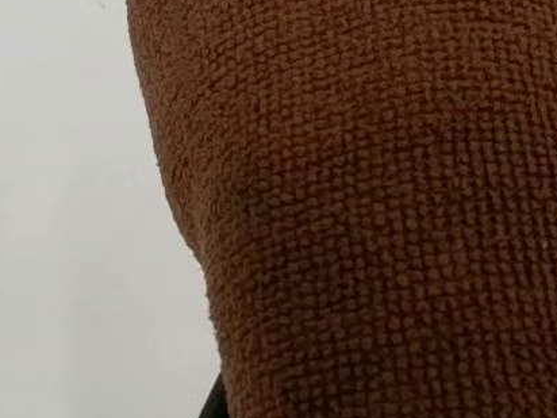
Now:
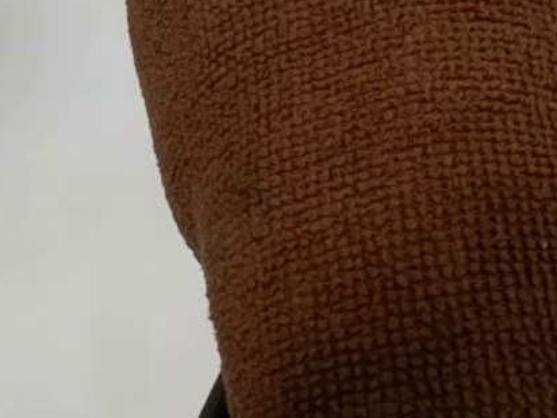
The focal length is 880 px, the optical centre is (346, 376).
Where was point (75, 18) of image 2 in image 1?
out of view
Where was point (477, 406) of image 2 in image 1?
on the gripper
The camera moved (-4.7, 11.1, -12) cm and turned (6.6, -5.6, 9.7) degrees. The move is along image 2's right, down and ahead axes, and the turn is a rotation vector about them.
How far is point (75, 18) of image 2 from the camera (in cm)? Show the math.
Match in image 1: out of view, so can't triangulate
Depth by eye ≈ 40.2 cm
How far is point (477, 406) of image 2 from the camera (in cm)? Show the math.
Match in image 1: it moves with the camera, so can't triangulate
Depth by eye ≈ 6.6 cm
